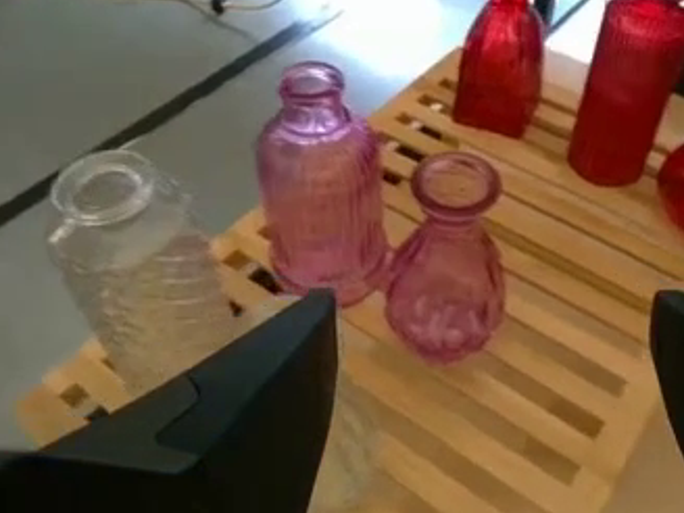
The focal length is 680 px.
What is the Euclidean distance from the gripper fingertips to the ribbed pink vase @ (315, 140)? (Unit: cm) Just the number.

21

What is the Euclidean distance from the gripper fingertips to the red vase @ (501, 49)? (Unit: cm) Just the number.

35

